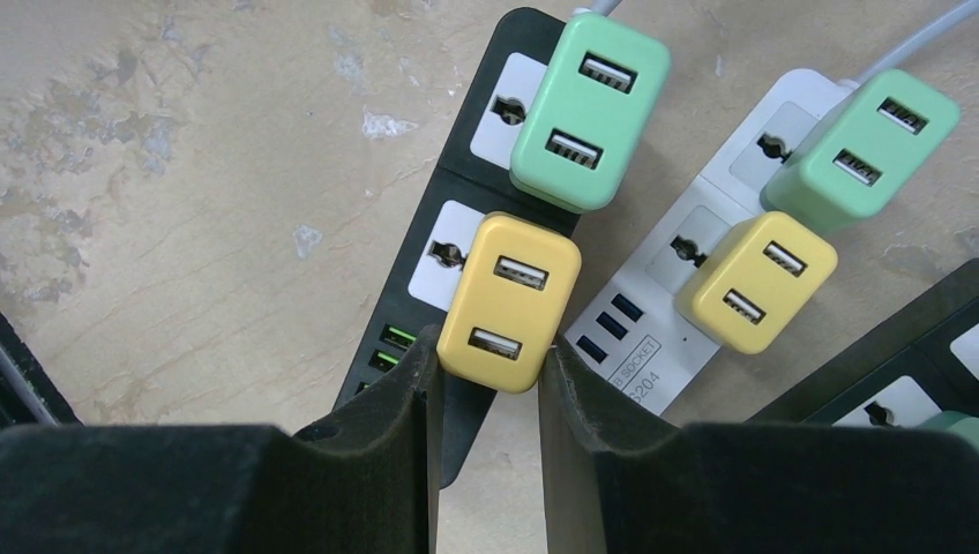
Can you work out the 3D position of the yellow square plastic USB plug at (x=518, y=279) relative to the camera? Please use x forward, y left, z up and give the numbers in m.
(0.118, -0.005, 0.001)
